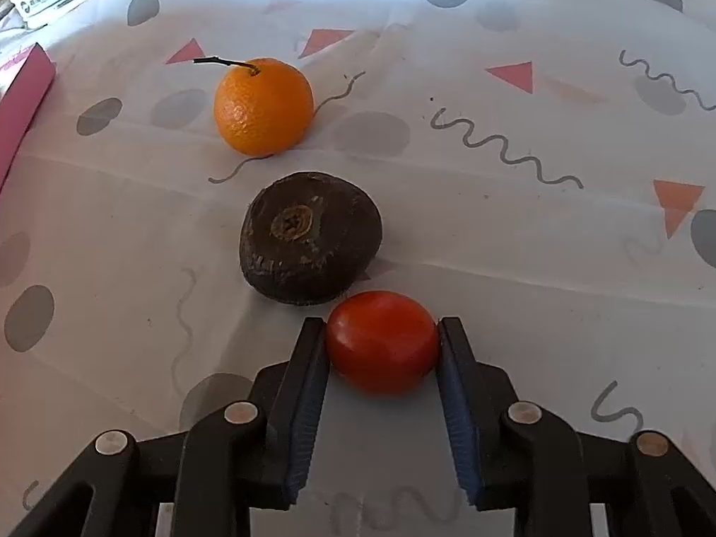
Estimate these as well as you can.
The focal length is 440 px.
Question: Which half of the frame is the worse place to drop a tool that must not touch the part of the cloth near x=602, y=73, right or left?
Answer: right

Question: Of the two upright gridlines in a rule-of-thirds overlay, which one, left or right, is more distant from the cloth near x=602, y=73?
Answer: left

